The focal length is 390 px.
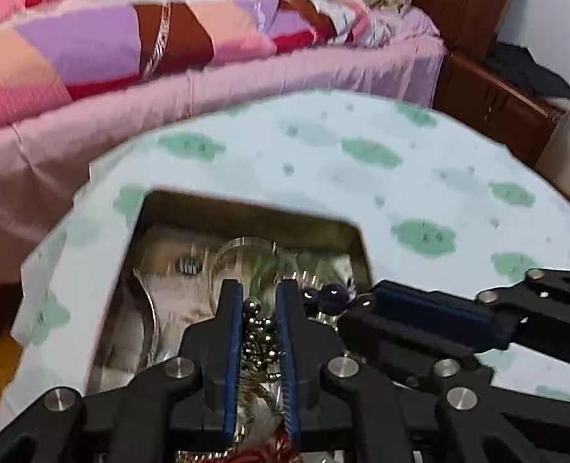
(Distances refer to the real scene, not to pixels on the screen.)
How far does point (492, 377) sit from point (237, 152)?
1.000 feet

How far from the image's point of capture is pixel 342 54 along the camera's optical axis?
1.060 meters

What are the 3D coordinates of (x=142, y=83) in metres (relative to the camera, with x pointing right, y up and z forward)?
(-0.287, 0.298, 0.712)

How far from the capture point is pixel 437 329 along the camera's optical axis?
13.2cm

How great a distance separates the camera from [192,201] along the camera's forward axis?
25.3cm

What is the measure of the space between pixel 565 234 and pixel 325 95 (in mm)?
347

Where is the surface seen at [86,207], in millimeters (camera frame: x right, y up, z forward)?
(-153, 16, 274)

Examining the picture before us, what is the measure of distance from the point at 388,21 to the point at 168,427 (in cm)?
151.2

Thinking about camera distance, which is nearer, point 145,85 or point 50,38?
point 50,38

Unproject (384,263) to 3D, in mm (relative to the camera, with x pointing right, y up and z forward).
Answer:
(79, -27, 306)

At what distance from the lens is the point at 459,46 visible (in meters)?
1.375

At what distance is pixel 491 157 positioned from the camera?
453 mm

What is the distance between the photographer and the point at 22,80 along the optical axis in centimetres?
53.6

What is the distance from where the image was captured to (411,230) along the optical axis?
13.29 inches

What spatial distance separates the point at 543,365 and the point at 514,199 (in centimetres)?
21.6

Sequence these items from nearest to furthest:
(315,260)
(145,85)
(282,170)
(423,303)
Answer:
(423,303), (315,260), (282,170), (145,85)

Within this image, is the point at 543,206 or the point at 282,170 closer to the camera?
the point at 282,170

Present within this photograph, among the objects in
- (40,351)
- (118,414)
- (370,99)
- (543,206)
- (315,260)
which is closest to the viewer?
(118,414)

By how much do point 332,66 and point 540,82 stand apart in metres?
0.917

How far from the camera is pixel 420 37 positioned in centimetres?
134.6

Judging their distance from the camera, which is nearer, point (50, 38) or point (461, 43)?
point (50, 38)

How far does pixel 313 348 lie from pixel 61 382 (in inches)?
6.67

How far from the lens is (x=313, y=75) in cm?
95.3
